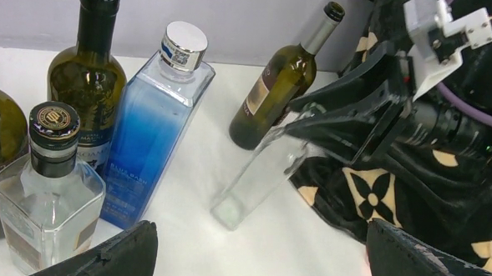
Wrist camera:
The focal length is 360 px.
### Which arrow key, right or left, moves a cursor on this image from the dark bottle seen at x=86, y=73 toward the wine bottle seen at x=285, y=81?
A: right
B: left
A

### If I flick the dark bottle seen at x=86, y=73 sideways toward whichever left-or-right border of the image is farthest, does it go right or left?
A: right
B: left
A

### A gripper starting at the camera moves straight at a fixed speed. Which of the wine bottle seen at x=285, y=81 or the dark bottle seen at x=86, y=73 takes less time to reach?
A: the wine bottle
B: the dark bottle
B

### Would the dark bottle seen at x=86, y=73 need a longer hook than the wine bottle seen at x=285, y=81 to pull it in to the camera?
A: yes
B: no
B

